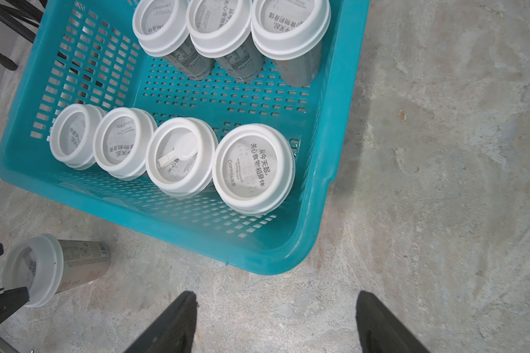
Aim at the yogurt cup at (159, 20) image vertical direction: up
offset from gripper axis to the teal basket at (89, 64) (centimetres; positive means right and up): [-25, 8]
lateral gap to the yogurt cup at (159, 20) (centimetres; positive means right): -13
